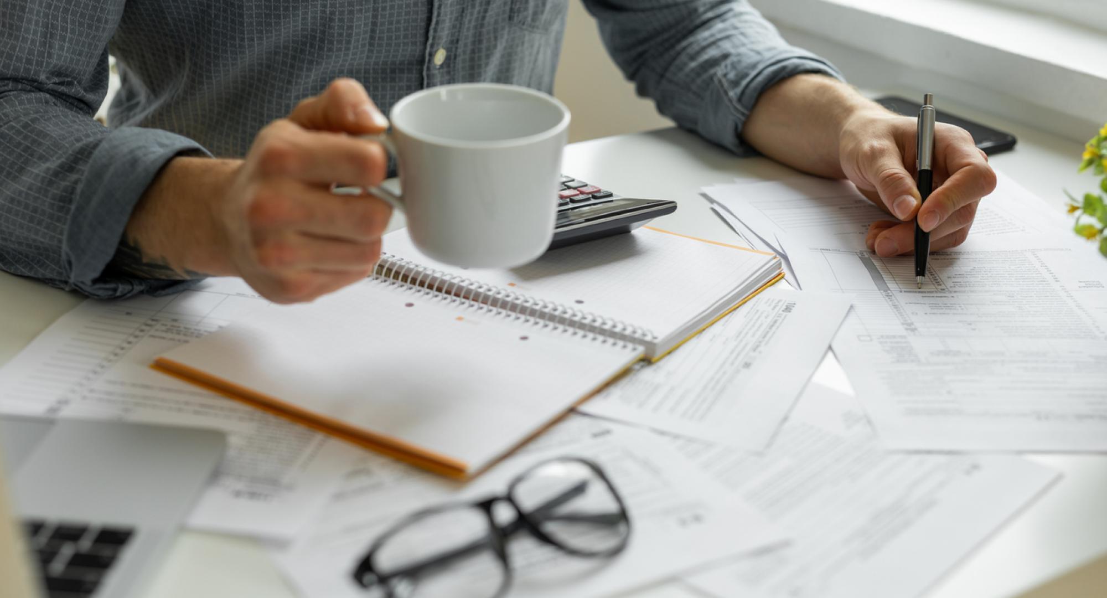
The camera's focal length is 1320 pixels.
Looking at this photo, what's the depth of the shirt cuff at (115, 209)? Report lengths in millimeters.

Approx. 748 millimeters

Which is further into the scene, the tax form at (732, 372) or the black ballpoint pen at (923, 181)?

The black ballpoint pen

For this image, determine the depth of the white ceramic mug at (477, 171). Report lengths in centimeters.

Approx. 64.3 centimeters

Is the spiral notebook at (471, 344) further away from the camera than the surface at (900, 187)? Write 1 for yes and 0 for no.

0

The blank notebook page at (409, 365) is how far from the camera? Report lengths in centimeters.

Approx. 71.7 centimeters

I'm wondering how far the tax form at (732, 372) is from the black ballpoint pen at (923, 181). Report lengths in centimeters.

Approx. 24.6 centimeters

